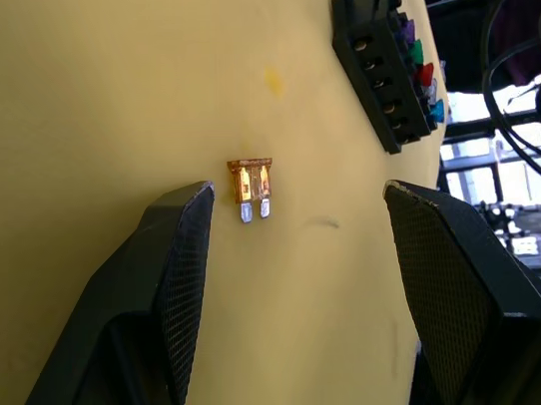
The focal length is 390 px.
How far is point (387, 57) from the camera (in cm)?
20.7
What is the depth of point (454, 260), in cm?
6.5
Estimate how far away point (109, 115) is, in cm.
8.1
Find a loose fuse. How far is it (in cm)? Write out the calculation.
Location: (252, 184)
Endpoints: (248, 158), (263, 217)
Apparent size = sqrt((263 - 248)^2 + (217 - 158)^2) = 61 px
Physical size: about 1.8 cm
Distance = focal length * physical size / apparent size = 390 * 1.8 / 61 = 11.5 cm
